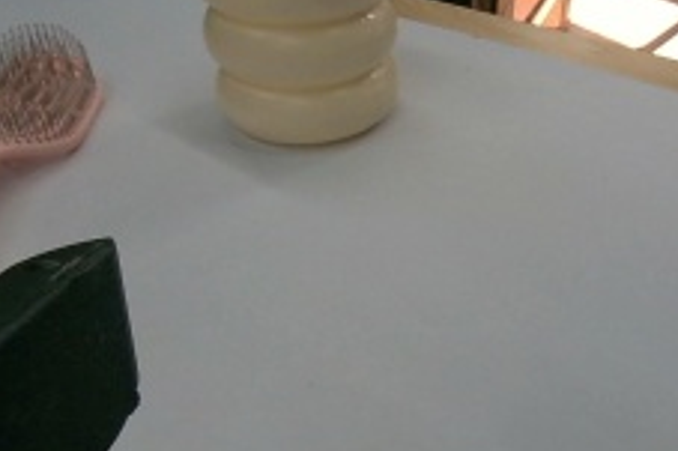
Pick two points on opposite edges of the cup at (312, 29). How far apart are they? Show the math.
Actual size ≈ 9.7 cm
Edges: (204, 29), (395, 29)
Size in the image = 395 − 204 = 191 px
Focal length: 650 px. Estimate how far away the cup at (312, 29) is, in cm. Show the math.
Depth = focal length × actual size ÷ size in the image = 650 × 9.7 ÷ 191 = 33.0 cm
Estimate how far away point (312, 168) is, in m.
0.337
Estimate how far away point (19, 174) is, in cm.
33.3
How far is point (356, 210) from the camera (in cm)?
30.8
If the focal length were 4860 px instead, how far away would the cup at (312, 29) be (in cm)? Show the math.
Depth = focal length × actual size ÷ size in the image = 4860 × 9.7 ÷ 191 = 246.8 cm
